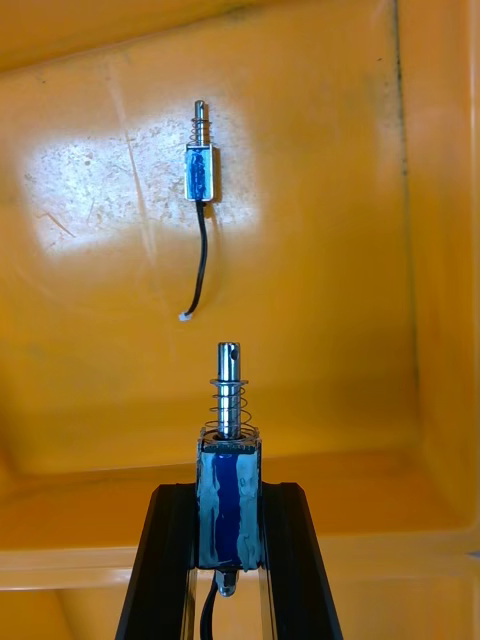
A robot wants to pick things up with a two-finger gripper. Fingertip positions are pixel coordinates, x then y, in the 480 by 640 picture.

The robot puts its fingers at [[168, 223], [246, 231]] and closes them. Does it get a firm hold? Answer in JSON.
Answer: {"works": false, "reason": "misses"}

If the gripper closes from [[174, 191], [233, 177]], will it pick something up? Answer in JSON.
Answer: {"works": true}

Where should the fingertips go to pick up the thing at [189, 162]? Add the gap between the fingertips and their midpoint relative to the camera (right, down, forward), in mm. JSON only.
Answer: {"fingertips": [[170, 160], [234, 159]], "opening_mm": 37, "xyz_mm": [-16, -86, 223]}

